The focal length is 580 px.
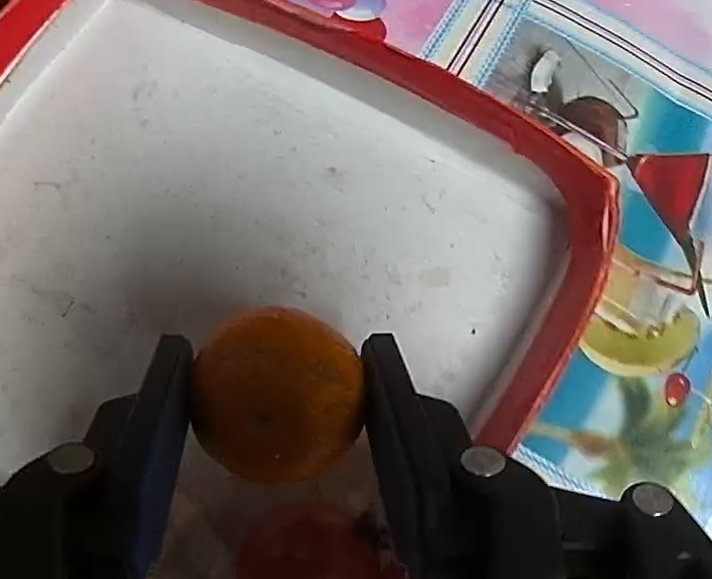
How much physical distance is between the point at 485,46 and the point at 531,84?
0.067ft

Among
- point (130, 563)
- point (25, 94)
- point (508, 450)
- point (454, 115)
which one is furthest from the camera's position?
point (25, 94)

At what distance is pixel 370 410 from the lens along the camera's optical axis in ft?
0.361

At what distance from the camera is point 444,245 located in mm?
160

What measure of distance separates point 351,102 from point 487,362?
87 mm

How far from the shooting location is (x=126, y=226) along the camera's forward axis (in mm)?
166

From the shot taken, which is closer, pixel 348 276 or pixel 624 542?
pixel 624 542

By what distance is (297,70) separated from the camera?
172 mm

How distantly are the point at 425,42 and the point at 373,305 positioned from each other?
0.091 metres

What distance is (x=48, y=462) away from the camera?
0.074 metres

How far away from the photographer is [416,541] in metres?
0.076

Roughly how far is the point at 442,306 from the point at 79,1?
172mm

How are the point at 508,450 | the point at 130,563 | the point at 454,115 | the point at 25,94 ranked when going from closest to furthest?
the point at 130,563
the point at 508,450
the point at 454,115
the point at 25,94

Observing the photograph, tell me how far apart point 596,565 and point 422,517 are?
29mm

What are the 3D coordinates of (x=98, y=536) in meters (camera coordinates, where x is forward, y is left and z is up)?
(0.069, 0.034, -0.035)

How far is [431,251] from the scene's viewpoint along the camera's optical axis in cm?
16.0

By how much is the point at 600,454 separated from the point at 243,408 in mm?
98

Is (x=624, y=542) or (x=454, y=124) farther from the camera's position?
(x=454, y=124)

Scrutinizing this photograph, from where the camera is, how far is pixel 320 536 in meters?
0.120

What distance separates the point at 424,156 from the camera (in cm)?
16.6

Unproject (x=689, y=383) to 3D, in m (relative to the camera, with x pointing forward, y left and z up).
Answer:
(0.145, -0.096, -0.029)

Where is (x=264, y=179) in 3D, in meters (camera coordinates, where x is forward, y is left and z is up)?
(0.167, 0.027, 0.033)
